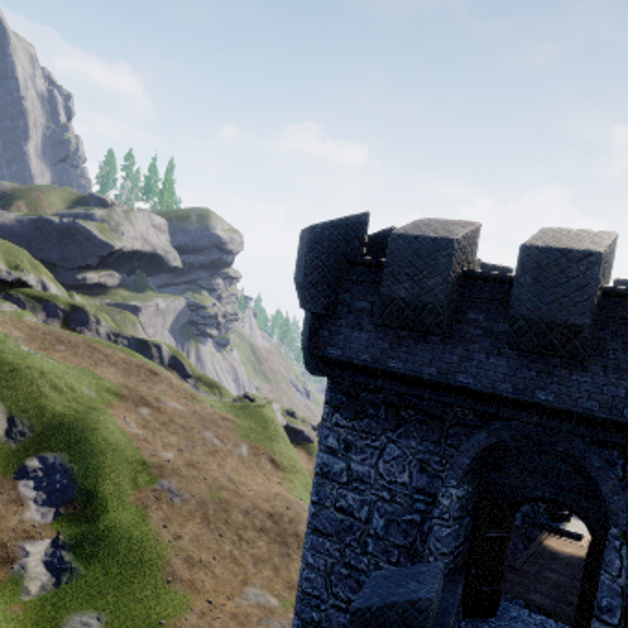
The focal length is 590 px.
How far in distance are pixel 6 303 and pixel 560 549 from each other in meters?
53.4

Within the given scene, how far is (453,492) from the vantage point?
1115 cm

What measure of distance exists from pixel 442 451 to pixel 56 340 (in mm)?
49261

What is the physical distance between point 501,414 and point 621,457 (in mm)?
2137

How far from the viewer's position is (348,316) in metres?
12.3

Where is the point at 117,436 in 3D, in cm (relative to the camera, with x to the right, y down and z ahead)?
(-1268, 826, 4063)

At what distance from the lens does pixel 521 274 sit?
31.8ft

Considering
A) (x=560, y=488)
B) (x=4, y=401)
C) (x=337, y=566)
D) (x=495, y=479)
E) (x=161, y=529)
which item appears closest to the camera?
(x=560, y=488)

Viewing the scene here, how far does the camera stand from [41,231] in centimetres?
8183

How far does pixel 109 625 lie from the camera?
27.0 metres

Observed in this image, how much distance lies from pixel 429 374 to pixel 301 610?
6430 mm

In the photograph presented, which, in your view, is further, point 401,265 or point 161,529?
point 161,529

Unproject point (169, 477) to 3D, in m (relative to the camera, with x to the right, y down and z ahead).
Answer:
(-8.79, 10.35, 37.96)

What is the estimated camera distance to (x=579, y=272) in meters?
9.15

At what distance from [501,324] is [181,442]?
35557mm

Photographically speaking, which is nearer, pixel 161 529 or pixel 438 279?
pixel 438 279

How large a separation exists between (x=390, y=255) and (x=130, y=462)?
3164cm

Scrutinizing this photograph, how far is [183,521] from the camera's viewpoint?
113 ft

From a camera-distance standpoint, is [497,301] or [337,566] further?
[337,566]

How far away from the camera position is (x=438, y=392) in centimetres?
1120

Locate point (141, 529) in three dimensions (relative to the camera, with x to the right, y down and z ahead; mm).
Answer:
(-9057, 11699, 32759)

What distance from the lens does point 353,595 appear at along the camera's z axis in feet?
40.9

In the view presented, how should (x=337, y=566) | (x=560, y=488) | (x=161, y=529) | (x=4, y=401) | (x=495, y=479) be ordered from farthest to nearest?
(x=4, y=401)
(x=161, y=529)
(x=337, y=566)
(x=495, y=479)
(x=560, y=488)
